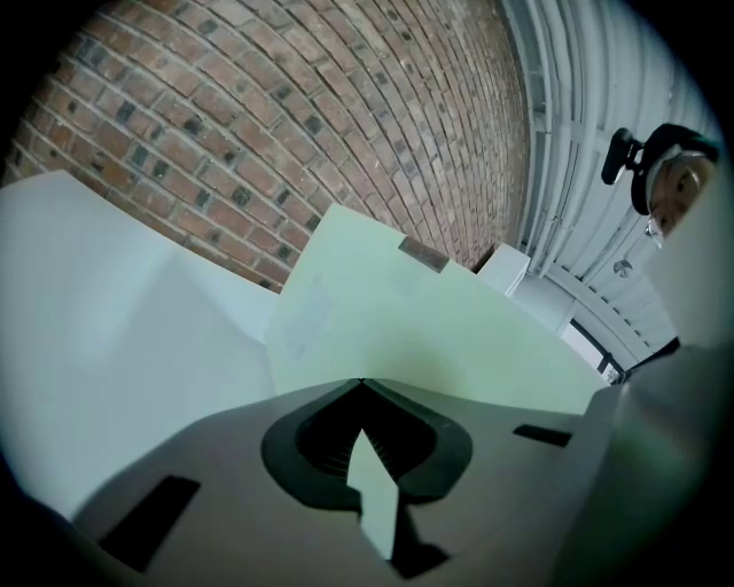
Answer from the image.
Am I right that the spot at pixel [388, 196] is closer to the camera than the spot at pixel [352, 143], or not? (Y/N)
N.
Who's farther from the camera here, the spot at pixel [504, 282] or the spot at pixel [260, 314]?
The spot at pixel [504, 282].
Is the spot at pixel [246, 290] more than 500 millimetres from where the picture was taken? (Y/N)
N.
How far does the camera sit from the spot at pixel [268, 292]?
460 millimetres.
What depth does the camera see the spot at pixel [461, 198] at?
704 millimetres.
